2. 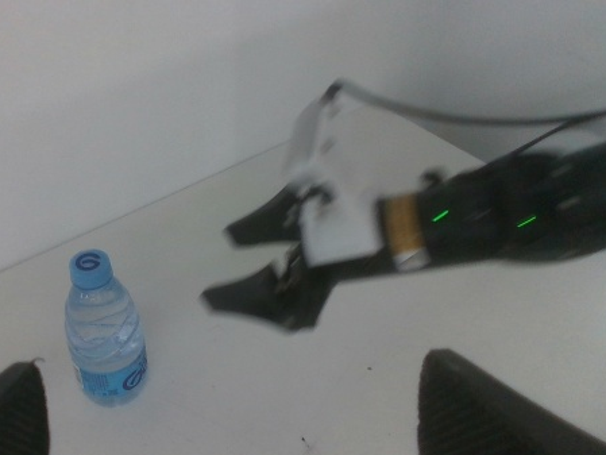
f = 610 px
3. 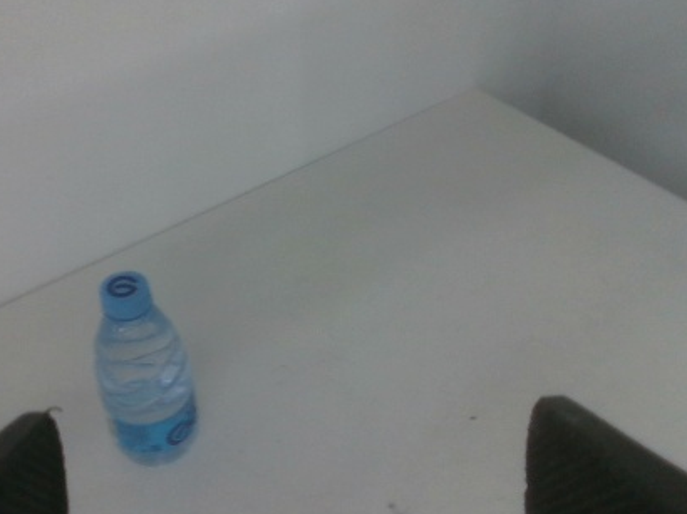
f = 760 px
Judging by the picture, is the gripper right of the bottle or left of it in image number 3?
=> right
